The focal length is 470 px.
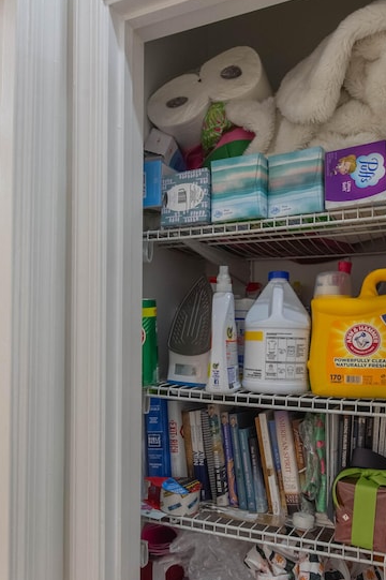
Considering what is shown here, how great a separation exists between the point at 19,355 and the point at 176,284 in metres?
0.60

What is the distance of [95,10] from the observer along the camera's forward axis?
3.02 ft

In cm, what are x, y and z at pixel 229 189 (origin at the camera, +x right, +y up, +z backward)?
(8, 21, -104)

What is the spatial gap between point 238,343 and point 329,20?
955 mm

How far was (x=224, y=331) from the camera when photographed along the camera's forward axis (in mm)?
1043

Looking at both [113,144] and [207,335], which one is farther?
[207,335]

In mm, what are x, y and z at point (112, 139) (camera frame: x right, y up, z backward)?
(-148, 269, -910)

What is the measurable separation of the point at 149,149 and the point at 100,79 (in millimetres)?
283

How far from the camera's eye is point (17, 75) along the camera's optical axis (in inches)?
33.1

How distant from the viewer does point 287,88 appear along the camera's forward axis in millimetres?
1100

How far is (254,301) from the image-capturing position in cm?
112

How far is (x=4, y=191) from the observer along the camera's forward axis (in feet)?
2.72

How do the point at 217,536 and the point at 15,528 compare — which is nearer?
the point at 15,528

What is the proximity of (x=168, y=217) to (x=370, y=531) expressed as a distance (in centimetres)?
78

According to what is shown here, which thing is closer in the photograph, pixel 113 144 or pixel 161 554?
pixel 113 144

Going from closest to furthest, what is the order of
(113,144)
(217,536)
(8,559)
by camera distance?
(8,559)
(113,144)
(217,536)

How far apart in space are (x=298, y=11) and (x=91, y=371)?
1.20m

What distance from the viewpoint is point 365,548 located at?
0.84 metres

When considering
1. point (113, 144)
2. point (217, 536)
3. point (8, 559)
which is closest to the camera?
point (8, 559)

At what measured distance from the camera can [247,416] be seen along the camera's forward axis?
114cm

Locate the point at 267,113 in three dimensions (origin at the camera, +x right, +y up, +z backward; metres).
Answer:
(0.17, 0.39, -1.12)

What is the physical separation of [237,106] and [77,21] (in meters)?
0.38

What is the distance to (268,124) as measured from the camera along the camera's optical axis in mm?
1111
